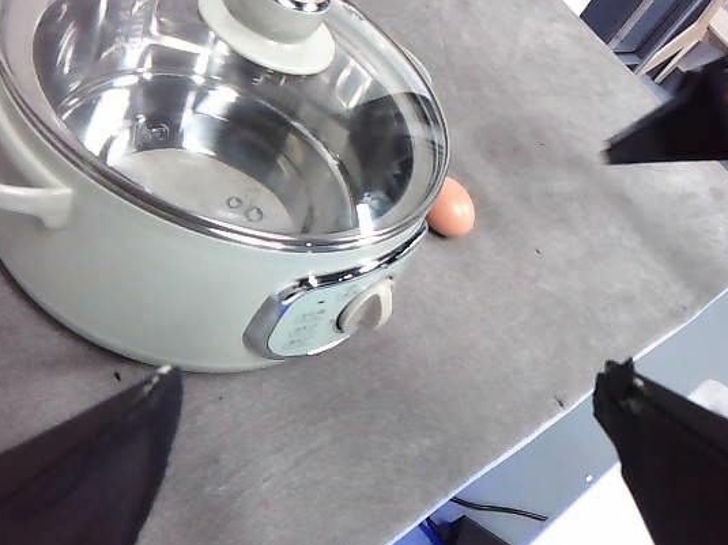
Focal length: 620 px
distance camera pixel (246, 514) 33.6cm.
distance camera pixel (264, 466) 35.5cm.
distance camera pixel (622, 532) 43.4cm.
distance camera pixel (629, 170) 77.0cm.
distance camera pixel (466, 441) 42.3cm.
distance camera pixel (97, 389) 34.2cm.
